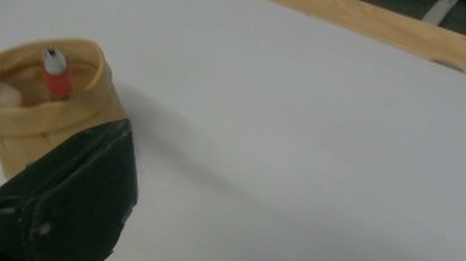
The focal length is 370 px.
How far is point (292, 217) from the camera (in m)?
0.238
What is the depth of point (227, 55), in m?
0.355
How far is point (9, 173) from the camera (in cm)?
22.6
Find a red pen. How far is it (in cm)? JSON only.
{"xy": [55, 70], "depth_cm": 18.5}
